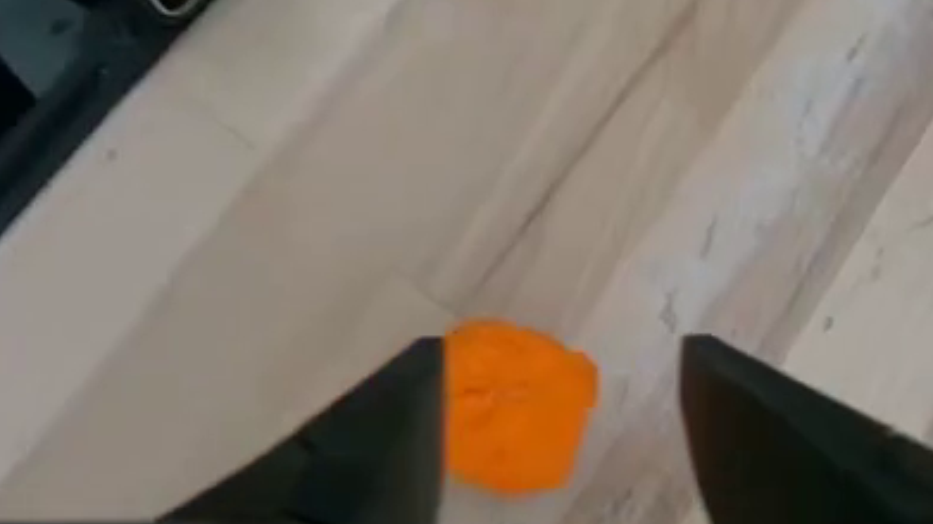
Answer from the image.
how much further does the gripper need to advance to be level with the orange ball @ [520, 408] about 1.8 inches
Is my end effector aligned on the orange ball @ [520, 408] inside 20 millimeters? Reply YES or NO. NO
